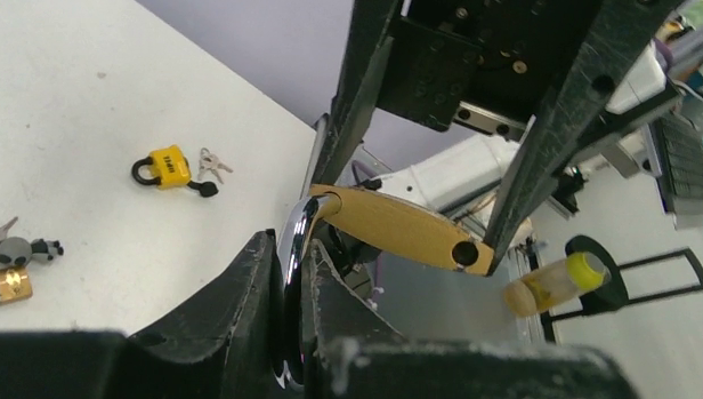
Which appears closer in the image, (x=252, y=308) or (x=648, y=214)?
(x=252, y=308)

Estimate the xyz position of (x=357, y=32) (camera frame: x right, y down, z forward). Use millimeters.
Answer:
(2, -64, 191)

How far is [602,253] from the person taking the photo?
2.014m

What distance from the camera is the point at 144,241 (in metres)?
0.522

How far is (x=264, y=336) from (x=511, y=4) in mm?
163

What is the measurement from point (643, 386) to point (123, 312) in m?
2.433

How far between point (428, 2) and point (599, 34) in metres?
0.065

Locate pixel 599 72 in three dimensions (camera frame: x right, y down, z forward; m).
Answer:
(0.088, -0.045, 0.183)

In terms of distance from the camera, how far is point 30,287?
0.411 meters

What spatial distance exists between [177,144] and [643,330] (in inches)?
95.75

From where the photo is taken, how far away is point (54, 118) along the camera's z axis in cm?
52.1

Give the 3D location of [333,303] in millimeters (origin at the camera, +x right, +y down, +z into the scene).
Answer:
(-3, 19, 92)

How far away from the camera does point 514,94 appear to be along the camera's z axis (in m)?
0.214

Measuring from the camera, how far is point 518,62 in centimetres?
20.6

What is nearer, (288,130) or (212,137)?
(212,137)

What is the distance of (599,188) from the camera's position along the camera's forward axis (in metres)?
2.662

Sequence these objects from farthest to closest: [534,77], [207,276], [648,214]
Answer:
[648,214]
[207,276]
[534,77]

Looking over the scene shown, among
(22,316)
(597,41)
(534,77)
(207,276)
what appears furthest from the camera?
(207,276)

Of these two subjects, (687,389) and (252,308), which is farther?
(687,389)

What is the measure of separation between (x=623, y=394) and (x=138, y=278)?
0.526m

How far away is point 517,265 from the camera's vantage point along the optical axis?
1088mm

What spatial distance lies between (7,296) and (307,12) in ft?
1.892

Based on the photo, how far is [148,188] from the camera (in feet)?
1.840
